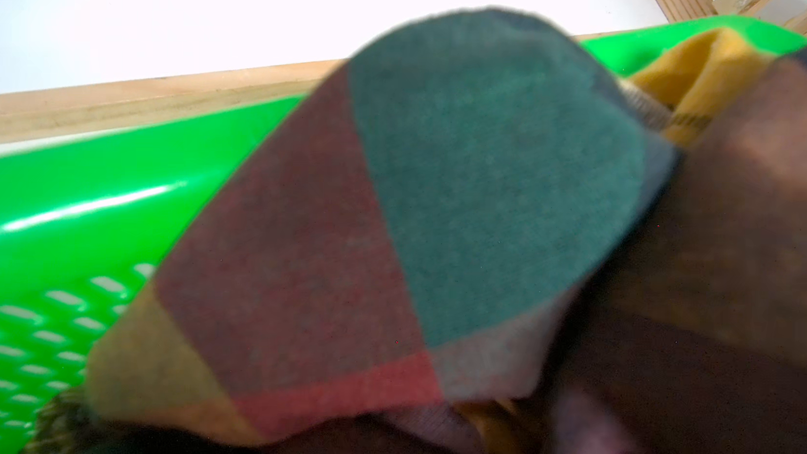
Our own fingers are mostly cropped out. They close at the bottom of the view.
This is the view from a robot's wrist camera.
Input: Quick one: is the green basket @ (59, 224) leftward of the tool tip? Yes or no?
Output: yes
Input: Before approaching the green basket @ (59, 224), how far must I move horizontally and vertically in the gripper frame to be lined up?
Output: Move the gripper 0.077 m to the left and 0.062 m up.
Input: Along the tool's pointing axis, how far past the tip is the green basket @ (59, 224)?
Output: 0.008 m in the pointing direction.
